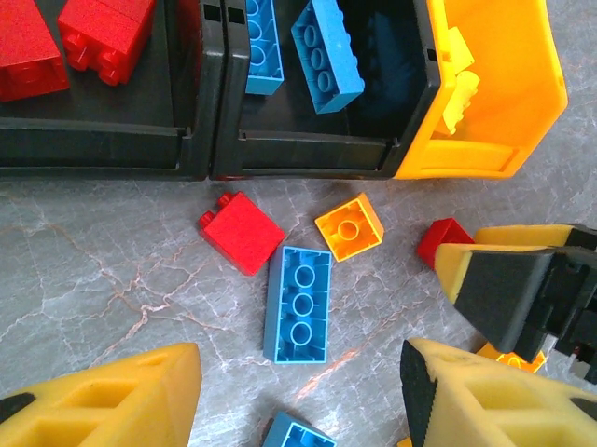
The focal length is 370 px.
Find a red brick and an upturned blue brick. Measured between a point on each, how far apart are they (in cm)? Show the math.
Red brick: pixel (242, 231), depth: about 20.7 cm
Upturned blue brick: pixel (298, 304), depth: about 21.4 cm
Gap across the image: about 5.3 cm
Depth gap = 21.4 - 20.7 = 0.7 cm
Total distance = sqrt(gap across the image^2 + depth gap^2) = sqrt(5.3^2 + 0.7^2) = 5.3 cm
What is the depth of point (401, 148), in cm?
22.3
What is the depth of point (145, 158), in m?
0.172
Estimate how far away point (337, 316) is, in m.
0.241
